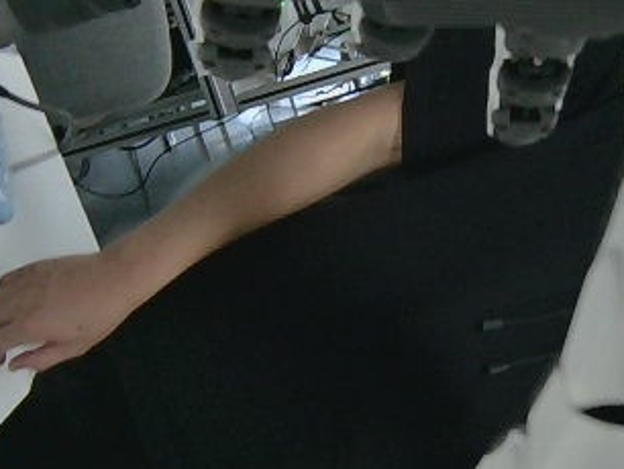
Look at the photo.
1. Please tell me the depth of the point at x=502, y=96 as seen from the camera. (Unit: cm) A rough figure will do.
18
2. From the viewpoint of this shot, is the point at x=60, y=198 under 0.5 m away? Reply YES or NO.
NO
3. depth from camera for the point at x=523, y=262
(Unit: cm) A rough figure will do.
91
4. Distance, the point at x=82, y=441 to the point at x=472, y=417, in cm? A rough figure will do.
40
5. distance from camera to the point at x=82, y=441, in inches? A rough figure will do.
39
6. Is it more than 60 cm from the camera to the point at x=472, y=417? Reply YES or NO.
YES
